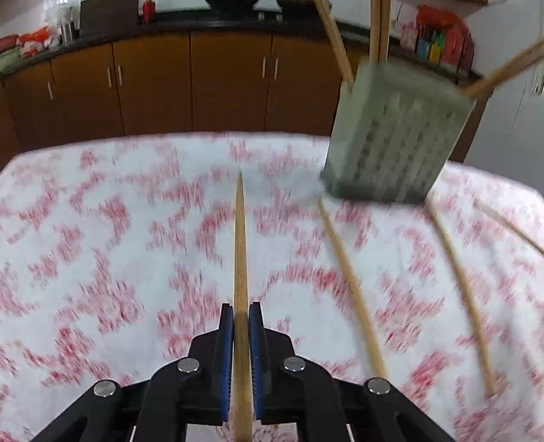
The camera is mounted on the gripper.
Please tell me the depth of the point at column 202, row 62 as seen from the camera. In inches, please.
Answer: 43.3 in.
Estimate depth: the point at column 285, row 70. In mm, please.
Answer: 1188 mm.
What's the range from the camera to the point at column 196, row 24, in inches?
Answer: 37.9 in.
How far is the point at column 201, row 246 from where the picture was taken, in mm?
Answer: 205 mm.
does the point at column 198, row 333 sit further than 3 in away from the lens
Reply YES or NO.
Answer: YES.
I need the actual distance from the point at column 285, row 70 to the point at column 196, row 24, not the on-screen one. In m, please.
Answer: 0.479 m.
